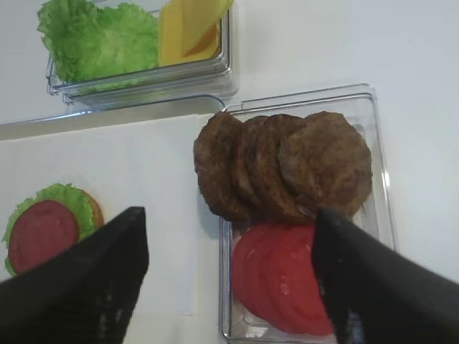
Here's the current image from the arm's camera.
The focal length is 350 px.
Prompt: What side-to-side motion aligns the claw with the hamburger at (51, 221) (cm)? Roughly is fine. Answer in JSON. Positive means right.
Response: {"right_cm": -18}

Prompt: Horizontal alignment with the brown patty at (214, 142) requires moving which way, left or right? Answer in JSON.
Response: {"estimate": "left"}

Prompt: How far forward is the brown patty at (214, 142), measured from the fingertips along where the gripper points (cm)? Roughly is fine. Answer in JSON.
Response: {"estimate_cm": 16}

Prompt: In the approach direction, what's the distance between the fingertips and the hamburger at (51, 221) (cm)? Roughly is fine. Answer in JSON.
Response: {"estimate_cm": 21}

